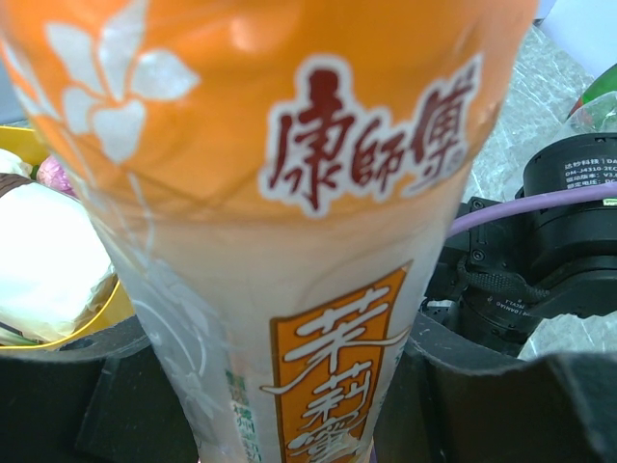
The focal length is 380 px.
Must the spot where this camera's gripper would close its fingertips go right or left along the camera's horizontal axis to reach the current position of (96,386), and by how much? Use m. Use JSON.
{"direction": "left", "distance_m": 0.027}

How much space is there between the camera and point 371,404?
3.41 inches

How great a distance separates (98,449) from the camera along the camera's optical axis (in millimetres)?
65

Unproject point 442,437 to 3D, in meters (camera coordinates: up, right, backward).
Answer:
(-0.035, 0.023, -0.064)

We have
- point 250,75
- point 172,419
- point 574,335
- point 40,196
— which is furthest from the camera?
point 574,335

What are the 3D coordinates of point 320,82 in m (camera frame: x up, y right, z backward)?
(0.016, 0.001, -0.041)

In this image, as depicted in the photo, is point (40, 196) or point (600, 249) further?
point (40, 196)

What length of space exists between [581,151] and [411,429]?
18.5cm

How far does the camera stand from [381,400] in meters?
0.090

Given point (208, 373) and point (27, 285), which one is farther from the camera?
point (27, 285)

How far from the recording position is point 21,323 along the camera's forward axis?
11.24 inches

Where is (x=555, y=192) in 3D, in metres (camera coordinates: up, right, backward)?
(0.021, 0.124, -0.186)

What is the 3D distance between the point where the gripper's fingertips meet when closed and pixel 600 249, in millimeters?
138

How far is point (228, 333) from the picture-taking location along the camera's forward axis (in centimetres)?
6.0

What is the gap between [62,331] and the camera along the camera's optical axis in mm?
287

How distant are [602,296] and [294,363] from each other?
177 mm

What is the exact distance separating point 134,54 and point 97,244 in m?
0.298

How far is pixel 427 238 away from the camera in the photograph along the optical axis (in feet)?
0.197

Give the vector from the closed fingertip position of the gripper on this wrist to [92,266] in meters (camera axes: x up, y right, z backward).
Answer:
(-0.008, -0.159, -0.138)

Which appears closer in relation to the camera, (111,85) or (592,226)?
(111,85)

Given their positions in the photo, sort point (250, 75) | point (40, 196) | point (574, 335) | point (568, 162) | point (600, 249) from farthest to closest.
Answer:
point (574, 335)
point (40, 196)
point (568, 162)
point (600, 249)
point (250, 75)

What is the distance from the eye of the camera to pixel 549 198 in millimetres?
186

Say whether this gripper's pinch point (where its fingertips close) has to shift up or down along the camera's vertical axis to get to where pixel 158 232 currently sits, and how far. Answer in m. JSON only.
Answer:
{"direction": "up", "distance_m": 0.018}

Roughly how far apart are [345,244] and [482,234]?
0.198 m

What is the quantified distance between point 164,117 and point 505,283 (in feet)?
0.722

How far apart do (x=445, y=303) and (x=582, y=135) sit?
178mm

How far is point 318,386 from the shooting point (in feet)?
0.233
